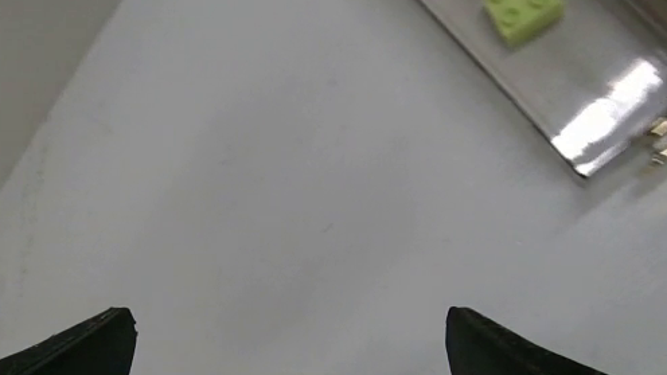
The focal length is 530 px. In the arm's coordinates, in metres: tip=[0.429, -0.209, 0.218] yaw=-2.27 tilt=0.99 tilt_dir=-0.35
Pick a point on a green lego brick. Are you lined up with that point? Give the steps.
Green lego brick: pixel (522, 2)
Going straight down, the gripper lands at: (448, 289)
Offset right in the image ≈ 0.049 m
Offset up in the image ≈ 0.155 m
Image right, in the arm's axes = (cos(yaw), sin(yaw)) = (cos(-2.27), sin(-2.27)) = (-0.644, -0.765)
Image up, in the arm's axes = (-sin(yaw), cos(yaw)) = (0.765, -0.644)
Move = offset right × image right + offset up × image up = 0.049 × (-0.644, -0.765) + 0.155 × (0.765, -0.644) = (0.087, -0.137) m
New position = tip + move = (0.429, -0.209) + (0.087, -0.137) = (0.516, -0.346) m
Distance to move = √(0.087² + (-0.137)²) = 0.162 m
Lined up (within 0.02 m)? 0.162 ≥ 0.02, so no
